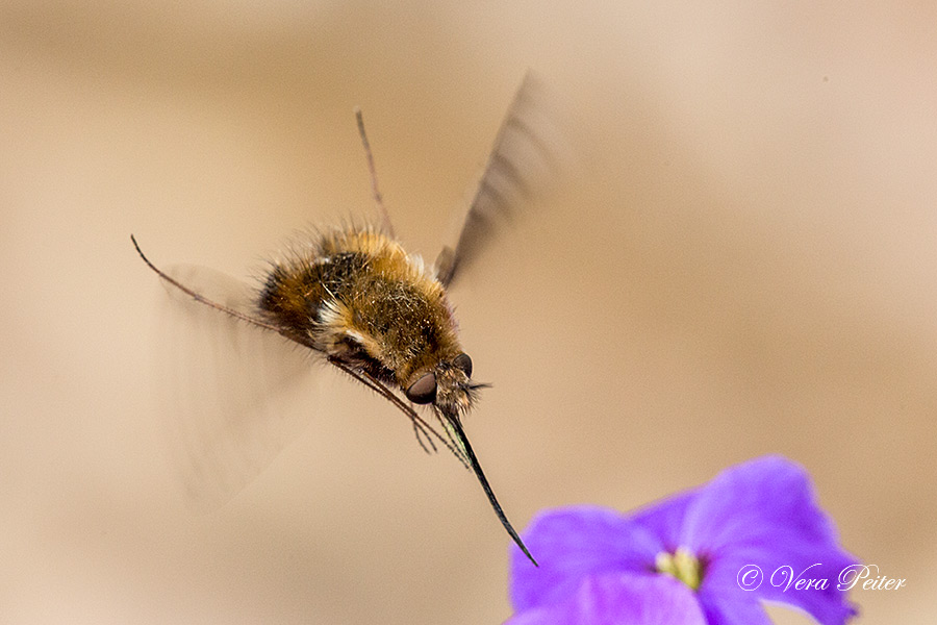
Set the gripper width for the bee fly: how wide is it (centimeters)? Just the number.
1.4
Work out how far the bee fly is from the camera's viewpoint. I need it in centimeters. Just the number.
5.6
